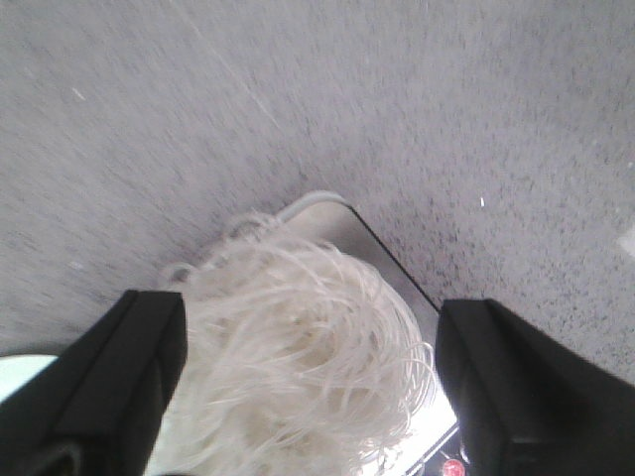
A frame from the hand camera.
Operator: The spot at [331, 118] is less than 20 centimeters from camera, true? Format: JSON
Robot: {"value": false}
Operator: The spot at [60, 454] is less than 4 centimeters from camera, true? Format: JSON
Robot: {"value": false}
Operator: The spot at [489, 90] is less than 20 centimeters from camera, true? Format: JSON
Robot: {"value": false}
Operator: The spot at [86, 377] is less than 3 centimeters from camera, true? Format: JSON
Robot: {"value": false}
